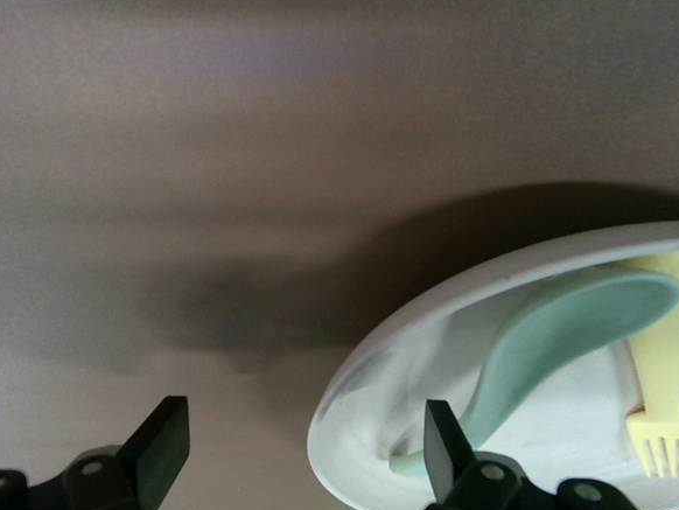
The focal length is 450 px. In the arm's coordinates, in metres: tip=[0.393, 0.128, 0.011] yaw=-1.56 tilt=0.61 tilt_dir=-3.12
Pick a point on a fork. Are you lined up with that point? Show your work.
Fork: at (664, 382)
Spot straight below the gripper: (306, 429)
Gap right in the image ≈ 0.132 m
Gap up in the image ≈ 0.011 m
Image right, in the arm's axes = (cos(yaw), sin(yaw)) = (cos(-1.56), sin(-1.56)) = (0.011, -1.000)
Image up, in the arm's axes = (-sin(yaw), cos(yaw)) = (1.000, 0.011)
Move = gap right · image right + gap up · image up = 0.132 · (0.011, -1.000) + 0.011 · (1.000, 0.011) = (0.012, -0.132) m
New position = tip + move = (0.393, 0.128) + (0.012, -0.132) = (0.405, -0.004) m
Length of the move = √(0.012² + (-0.132)²) = 0.133 m
Lined up (within 0.02 m)? 0.133 ≥ 0.02, so no
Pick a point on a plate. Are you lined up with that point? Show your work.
Plate: at (448, 312)
Spot straight below the gripper: (306, 429)
Gap right in the image ≈ 0.040 m
Gap up in the image ≈ 0.069 m
Image right, in the arm's axes = (cos(yaw), sin(yaw)) = (cos(-1.56), sin(-1.56)) = (0.011, -1.000)
Image up, in the arm's axes = (-sin(yaw), cos(yaw)) = (1.000, 0.011)
Move = gap right · image right + gap up · image up = 0.040 · (0.011, -1.000) + 0.069 · (1.000, 0.011) = (0.069, -0.039) m
New position = tip + move = (0.393, 0.128) + (0.069, -0.039) = (0.462, 0.089) m
Length of the move = √(0.069² + (-0.039)²) = 0.079 m
Lined up (within 0.02 m)? 0.079 ≥ 0.02, so no
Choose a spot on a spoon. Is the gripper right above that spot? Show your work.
Spoon: at (565, 329)
Spot straight below the gripper: (306, 429)
Gap right in the image ≈ 0.080 m
Gap up in the image ≈ 0.049 m
Image right, in the arm's axes = (cos(yaw), sin(yaw)) = (cos(-1.56), sin(-1.56)) = (0.011, -1.000)
Image up, in the arm's axes = (-sin(yaw), cos(yaw)) = (1.000, 0.011)
Move = gap right · image right + gap up · image up = 0.080 · (0.011, -1.000) + 0.049 · (1.000, 0.011) = (0.050, -0.079) m
New position = tip + move = (0.393, 0.128) + (0.050, -0.079) = (0.443, 0.049) m
Length of the move = √(0.050² + (-0.079)²) = 0.093 m
Lined up (within 0.02 m)? 0.093 ≥ 0.02, so no
